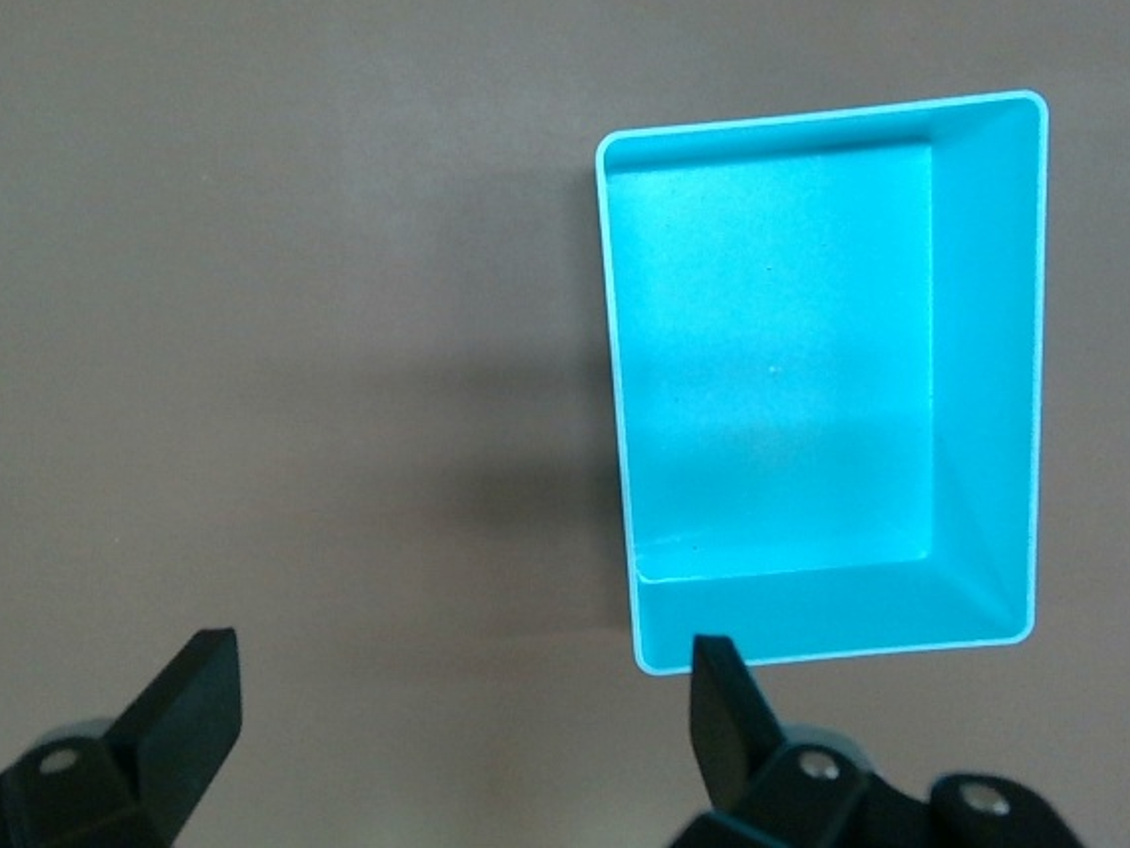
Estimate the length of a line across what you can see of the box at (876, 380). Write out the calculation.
True size: about 25.2 cm
Edge pixels: (615, 401), (1041, 367)
Size in the image = sqrt((1041 - 615)^2 + (401 - 367)^2) = 427 px
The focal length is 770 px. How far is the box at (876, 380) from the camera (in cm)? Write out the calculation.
Depth = focal length * true size / size in the image = 770 * 25.2 / 427 = 45.4 cm
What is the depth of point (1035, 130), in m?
0.404
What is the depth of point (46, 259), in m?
0.523
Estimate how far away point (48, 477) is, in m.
0.551
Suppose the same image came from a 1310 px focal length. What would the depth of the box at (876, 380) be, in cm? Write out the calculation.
Depth = focal length * true size / size in the image = 1310 * 25.2 / 427 = 77.3 cm
